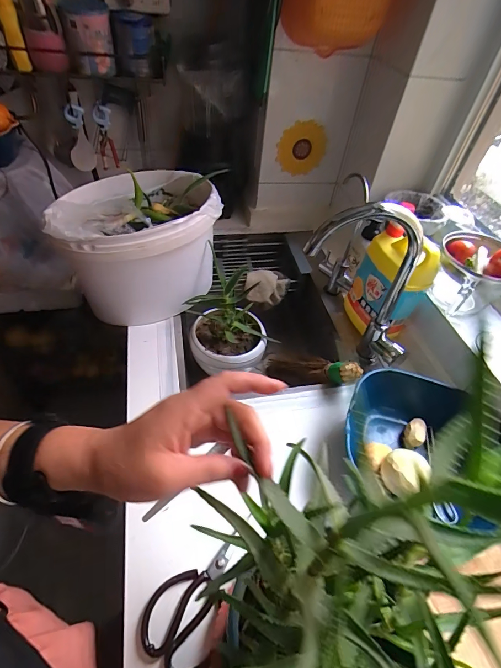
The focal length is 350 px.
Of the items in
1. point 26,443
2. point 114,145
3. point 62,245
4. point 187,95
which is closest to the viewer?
point 26,443

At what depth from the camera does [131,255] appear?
0.628 meters

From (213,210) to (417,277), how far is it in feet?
1.353

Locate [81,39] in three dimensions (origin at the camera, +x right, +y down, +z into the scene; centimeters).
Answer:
(-39.2, -68.3, 80.9)

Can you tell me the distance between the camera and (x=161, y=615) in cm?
43.8

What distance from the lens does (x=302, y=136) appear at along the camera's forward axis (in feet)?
2.982

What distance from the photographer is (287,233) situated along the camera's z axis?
3.515 ft

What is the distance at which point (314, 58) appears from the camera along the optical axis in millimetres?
805

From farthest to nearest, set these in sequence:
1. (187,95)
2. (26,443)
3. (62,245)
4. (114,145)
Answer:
1. (114,145)
2. (187,95)
3. (62,245)
4. (26,443)

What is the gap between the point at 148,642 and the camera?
41.8 cm

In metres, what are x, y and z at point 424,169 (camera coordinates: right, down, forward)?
(0.432, -0.408, 0.867)

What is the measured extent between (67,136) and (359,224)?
0.799m

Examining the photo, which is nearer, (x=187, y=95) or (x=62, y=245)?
(x=62, y=245)

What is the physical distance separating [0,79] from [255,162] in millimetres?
669

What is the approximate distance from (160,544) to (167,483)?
0.339 m

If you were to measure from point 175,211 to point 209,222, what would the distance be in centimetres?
7.0

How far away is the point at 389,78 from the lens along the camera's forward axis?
0.745 meters

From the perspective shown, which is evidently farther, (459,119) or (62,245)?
(459,119)

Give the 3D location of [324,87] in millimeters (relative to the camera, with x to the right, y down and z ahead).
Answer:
(187, -621, 879)

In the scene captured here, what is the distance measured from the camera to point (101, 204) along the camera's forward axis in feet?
2.221

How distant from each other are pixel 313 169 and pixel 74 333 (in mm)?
969

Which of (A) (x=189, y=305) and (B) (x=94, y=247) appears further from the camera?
(A) (x=189, y=305)

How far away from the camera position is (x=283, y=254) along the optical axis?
3.551 ft
